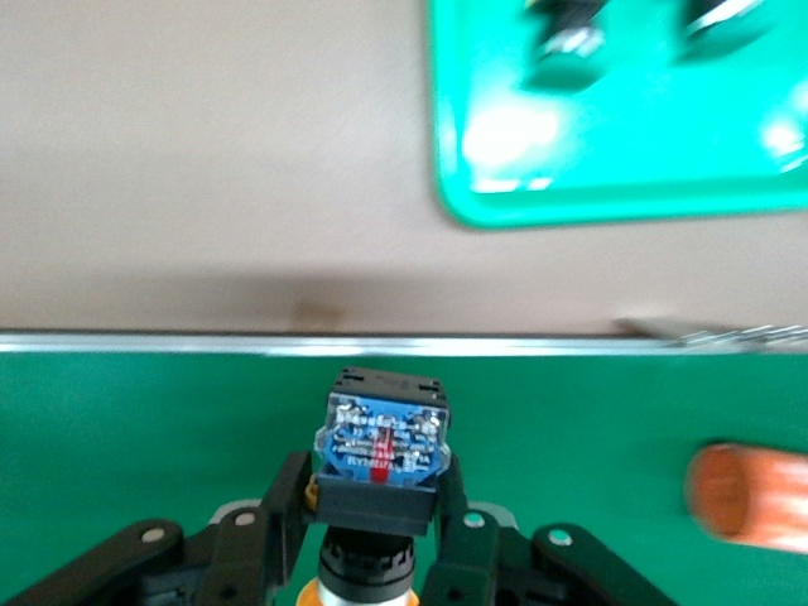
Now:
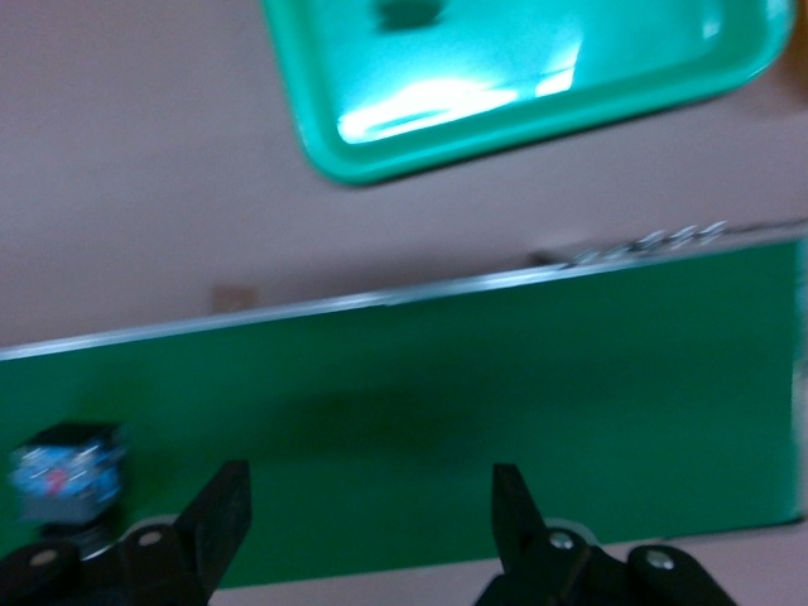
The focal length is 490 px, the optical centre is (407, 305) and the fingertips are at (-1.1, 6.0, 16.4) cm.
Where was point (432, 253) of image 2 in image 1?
[526, 304]
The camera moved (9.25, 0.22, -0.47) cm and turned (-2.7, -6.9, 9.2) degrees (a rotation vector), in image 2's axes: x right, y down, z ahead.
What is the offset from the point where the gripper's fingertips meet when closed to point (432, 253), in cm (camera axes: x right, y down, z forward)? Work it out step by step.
Same point in image 1: (526, 304)
Lens distortion: small
With the camera's turn undone = (526, 304) rotated by (2.7, 6.9, -9.2) degrees = (587, 256)
Disparity in x = 587 - 432 = 155 px
Pixels from centre = 587 - 407 = 180 px
Depth = (focal length * move right - pixels from centre * move ahead) / disparity = (490 * 9.25 - 180 * (-0.47)) / 155 = (4532.5 - (-84.6)) / 155 = 4617.1 / 155 = 29.8 cm
Right of the camera = (x - centre x) * depth / focal length = (432 - 407) * 29.8 / 490 = 1.5 cm
Down from the camera = (y - centre y) * depth / focal length = (253 - 305) * 29.8 / 490 = -3.2 cm
Offset = (right, down, depth) - fingertips = (1.5, -3.2, 29.8) - (-1.1, 6.0, 16.4) = (2.6, -9.2, 13.4) cm
Between the fingers? no
